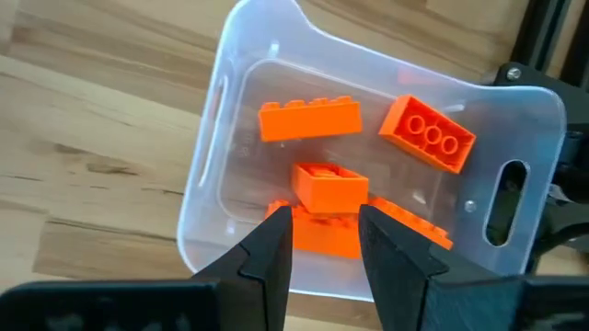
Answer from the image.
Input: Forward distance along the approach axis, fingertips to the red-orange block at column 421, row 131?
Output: About 11.0 cm
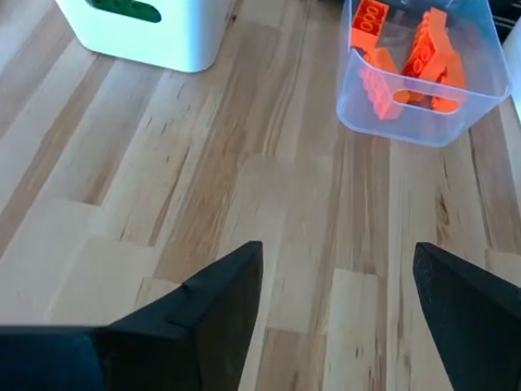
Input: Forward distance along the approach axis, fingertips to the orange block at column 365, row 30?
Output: About 31.4 cm
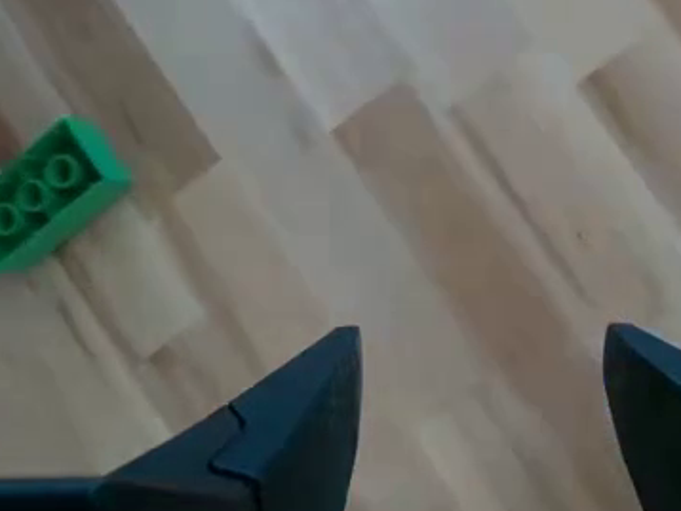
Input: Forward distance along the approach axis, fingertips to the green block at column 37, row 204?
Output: About 14.8 cm
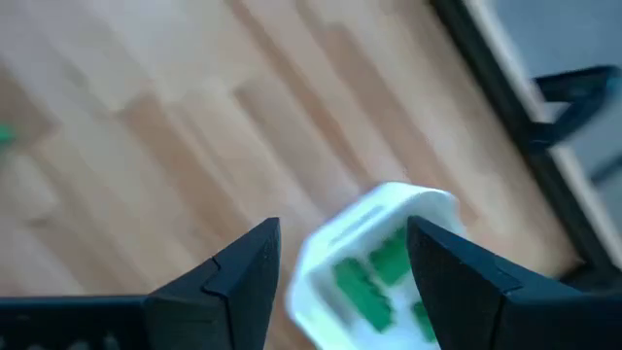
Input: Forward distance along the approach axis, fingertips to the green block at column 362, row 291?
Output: About 12.7 cm
